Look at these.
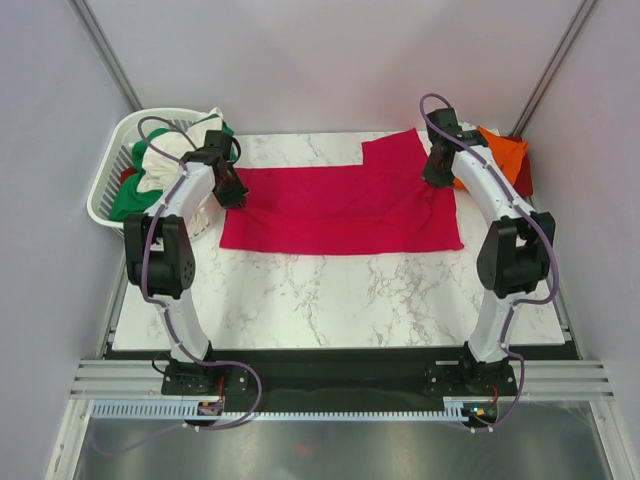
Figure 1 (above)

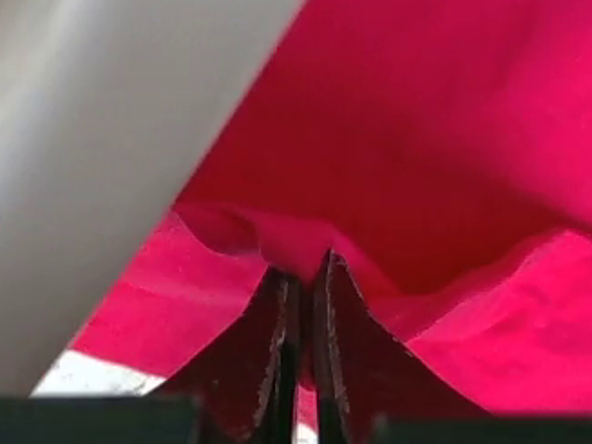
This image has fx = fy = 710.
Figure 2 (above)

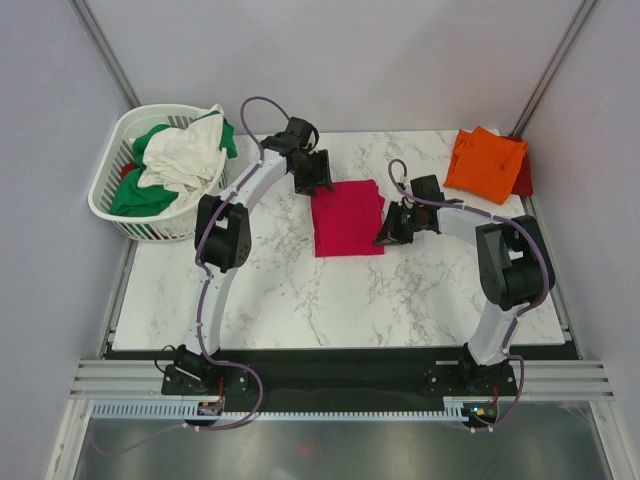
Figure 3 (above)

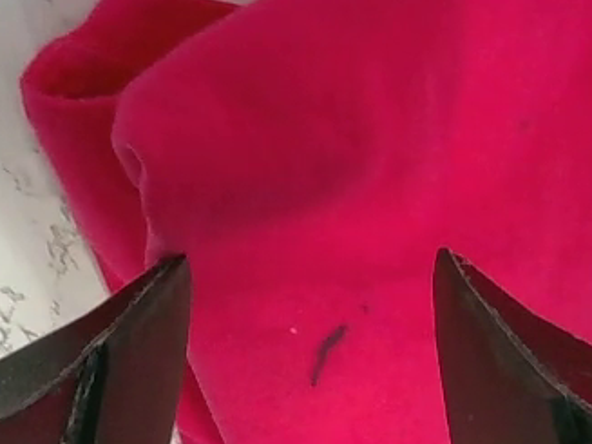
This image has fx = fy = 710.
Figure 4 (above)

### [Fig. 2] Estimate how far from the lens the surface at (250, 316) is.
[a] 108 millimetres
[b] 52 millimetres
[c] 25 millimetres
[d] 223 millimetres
a

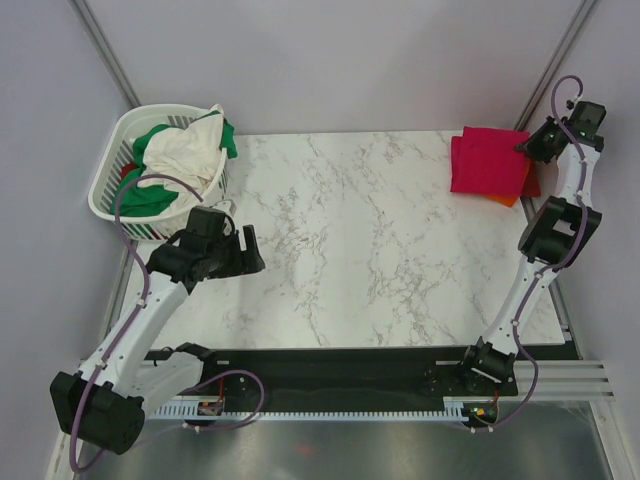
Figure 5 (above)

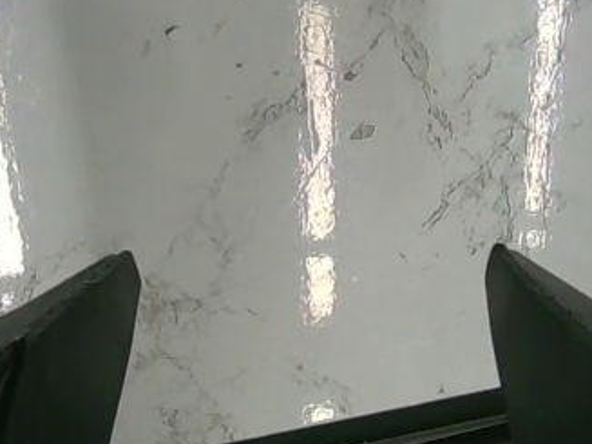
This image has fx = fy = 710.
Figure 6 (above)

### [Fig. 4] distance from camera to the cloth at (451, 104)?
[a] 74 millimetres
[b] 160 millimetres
b

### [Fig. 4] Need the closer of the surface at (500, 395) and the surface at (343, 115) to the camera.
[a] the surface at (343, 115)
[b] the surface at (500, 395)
b

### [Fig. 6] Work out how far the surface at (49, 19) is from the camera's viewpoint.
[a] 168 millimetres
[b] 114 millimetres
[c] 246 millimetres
c

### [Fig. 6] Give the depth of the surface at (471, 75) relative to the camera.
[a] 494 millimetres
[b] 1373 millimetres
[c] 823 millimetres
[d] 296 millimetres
d

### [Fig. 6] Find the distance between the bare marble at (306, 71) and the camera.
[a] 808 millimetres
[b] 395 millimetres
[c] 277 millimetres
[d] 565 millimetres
c

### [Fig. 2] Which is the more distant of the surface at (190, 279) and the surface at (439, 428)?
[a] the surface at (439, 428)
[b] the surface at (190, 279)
b

